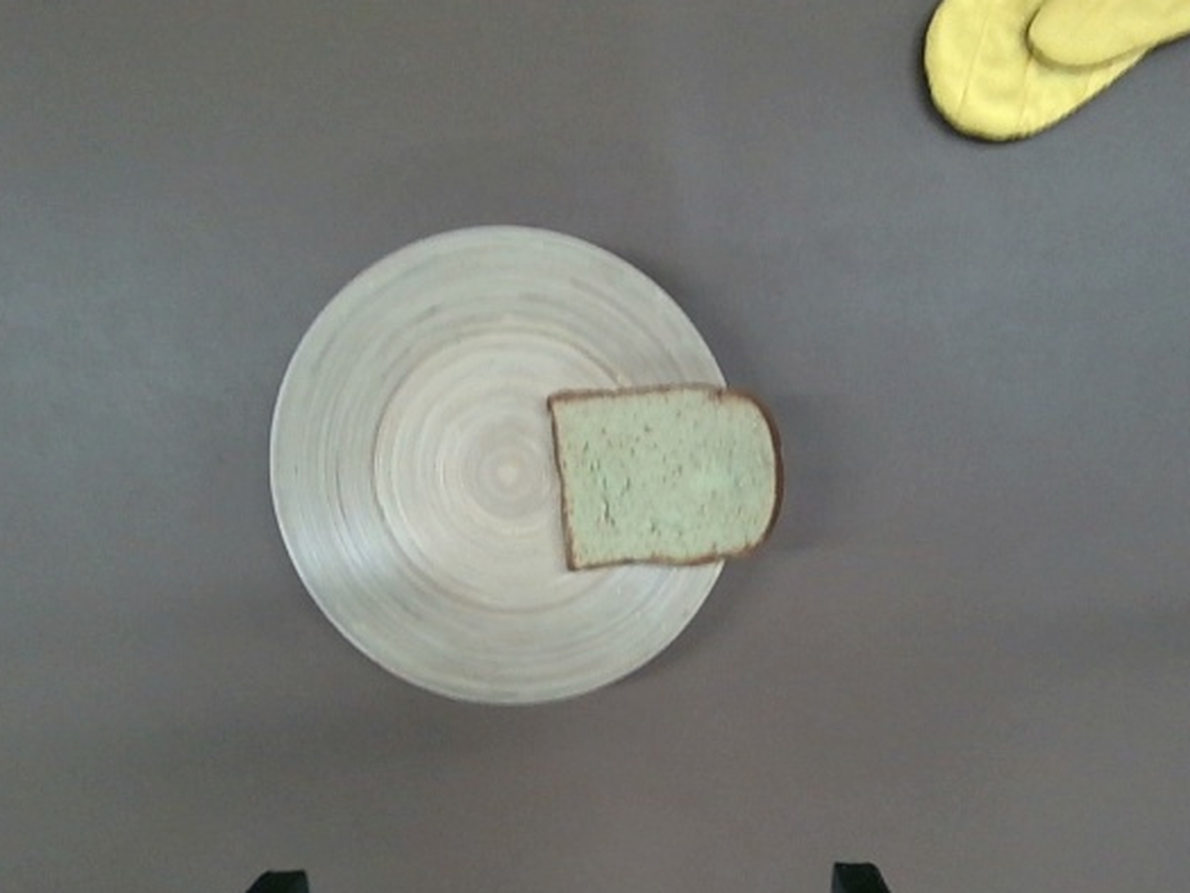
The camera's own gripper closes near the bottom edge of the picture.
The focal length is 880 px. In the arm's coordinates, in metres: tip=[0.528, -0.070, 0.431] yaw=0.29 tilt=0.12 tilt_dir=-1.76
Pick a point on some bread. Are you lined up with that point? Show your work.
Bread: at (666, 466)
Going straight down, the gripper lands at: (650, 527)
Offset right in the image ≈ 0.010 m
Offset up in the image ≈ 0.039 m
Image right, in the arm's axes = (cos(yaw), sin(yaw)) = (cos(0.29), sin(0.29)) = (0.958, 0.286)
Image up, in the arm's axes = (-sin(yaw), cos(yaw)) = (-0.286, 0.958)
Move = offset right · image right + offset up · image up = 0.010 · (0.958, 0.286) + 0.039 · (-0.286, 0.958) = (-0.002, 0.040) m
New position = tip + move = (0.528, -0.070) + (-0.002, 0.040) = (0.526, -0.030) m
Length of the move = √((-0.002)² + 0.040²) = 0.040 m
Lined up (within 0.02 m)? 0.040 ≥ 0.02, so no
